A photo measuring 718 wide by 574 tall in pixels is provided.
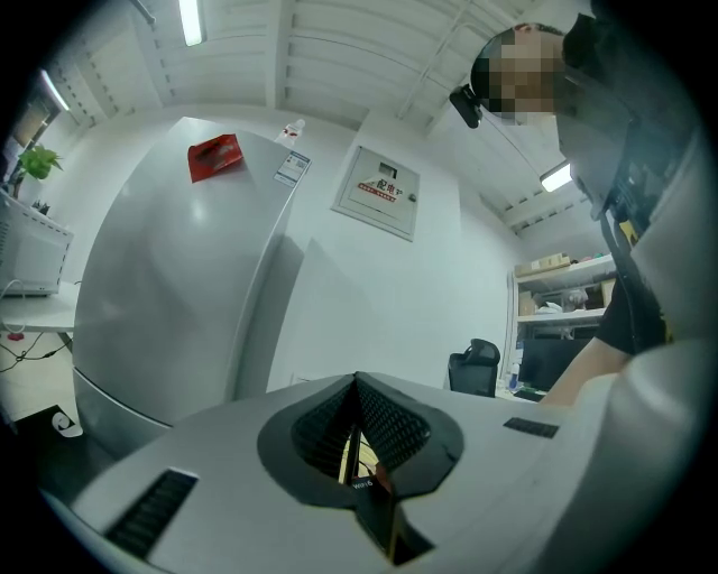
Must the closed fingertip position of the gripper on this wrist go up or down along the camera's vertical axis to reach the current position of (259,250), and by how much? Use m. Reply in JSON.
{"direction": "up", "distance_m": 0.144}

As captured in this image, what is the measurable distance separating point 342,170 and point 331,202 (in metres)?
0.243

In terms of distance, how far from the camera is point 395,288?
32.18 inches

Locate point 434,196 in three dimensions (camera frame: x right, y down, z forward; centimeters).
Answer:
(52.9, -62.8, 102.6)

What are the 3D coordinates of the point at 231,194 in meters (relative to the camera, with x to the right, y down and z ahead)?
(-0.320, -0.237, 0.338)

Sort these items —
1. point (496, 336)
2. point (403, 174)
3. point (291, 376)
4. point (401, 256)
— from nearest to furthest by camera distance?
point (291, 376), point (401, 256), point (403, 174), point (496, 336)

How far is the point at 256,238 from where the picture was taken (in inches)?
14.55

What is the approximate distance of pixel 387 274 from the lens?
818 mm

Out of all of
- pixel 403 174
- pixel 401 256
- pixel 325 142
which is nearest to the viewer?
pixel 401 256

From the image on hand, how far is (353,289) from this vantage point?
2.479 feet

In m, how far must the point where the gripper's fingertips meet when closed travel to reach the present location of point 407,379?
0.808

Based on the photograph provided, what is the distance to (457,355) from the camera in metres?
0.884

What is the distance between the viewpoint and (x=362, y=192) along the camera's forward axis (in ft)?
2.806

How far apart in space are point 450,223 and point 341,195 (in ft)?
2.439

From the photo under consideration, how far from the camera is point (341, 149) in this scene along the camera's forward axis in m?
1.137

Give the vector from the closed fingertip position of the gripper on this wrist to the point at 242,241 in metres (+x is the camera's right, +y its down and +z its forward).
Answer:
(-0.283, -0.164, 0.243)

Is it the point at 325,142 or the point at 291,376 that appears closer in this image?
the point at 291,376

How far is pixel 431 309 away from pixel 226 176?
100.2 cm

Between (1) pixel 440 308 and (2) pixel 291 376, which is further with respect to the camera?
(1) pixel 440 308

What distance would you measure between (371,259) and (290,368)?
0.606m

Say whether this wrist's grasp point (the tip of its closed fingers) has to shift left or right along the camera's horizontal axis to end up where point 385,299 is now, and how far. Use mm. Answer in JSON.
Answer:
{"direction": "right", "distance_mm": 122}

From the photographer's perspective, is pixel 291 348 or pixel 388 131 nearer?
pixel 291 348

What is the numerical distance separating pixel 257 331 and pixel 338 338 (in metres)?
0.429

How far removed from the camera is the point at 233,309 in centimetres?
33.6

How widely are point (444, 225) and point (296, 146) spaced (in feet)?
4.070

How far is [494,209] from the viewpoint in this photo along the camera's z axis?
67.51 inches

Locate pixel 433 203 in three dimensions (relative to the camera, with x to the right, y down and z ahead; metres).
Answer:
(0.505, -0.564, 1.008)
